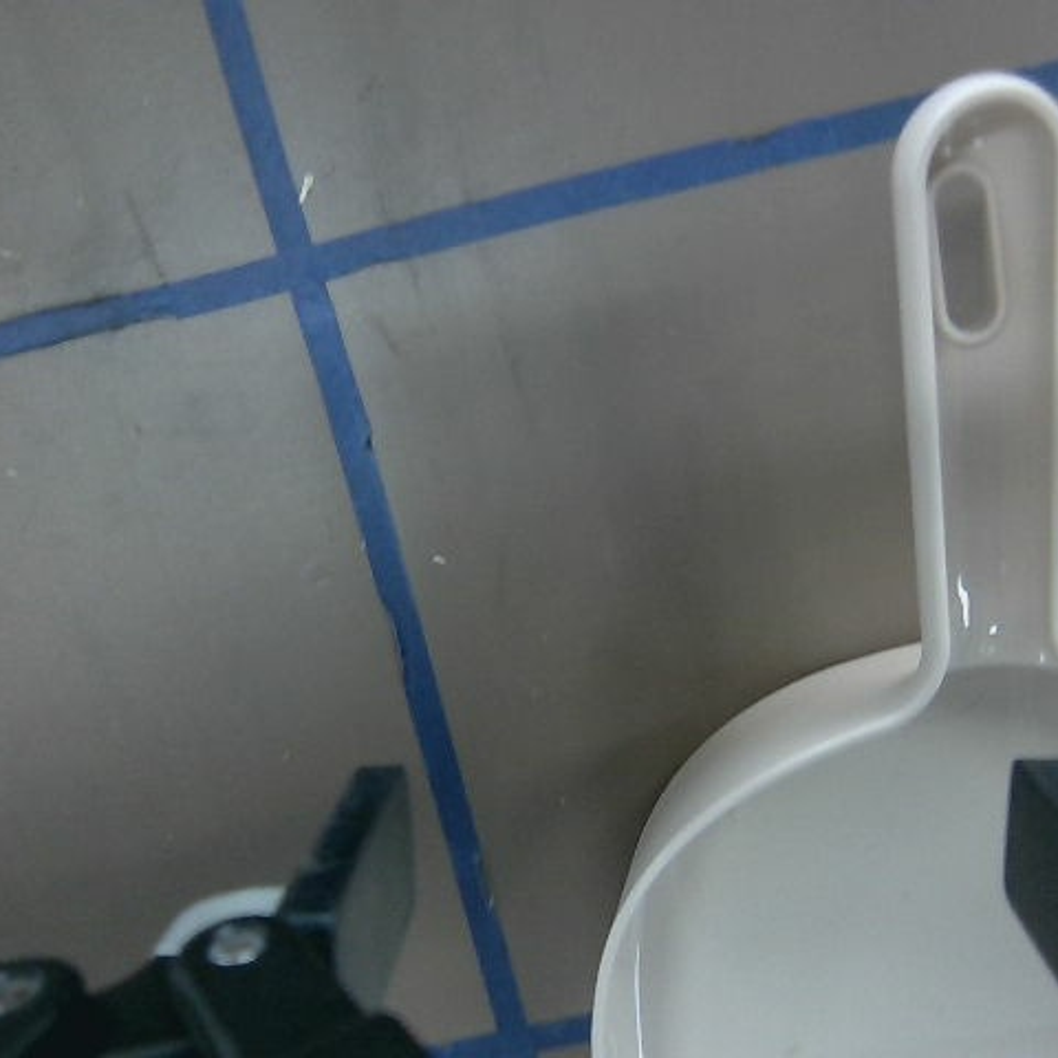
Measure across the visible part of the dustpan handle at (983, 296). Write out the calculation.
True span ≈ 16.1 cm
Edge pixels: (983, 76), (983, 662)
Span in the image = 662 - 76 = 586 px
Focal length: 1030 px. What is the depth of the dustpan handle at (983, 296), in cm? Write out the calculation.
Depth = focal length * true span / span in the image = 1030 * 16.1 / 586 = 28.3 cm
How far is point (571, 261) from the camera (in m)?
0.280
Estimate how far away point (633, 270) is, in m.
0.280
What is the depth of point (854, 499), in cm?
29.2
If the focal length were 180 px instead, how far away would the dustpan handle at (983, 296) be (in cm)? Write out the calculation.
Depth = focal length * true span / span in the image = 180 * 16.1 / 586 = 4.9 cm
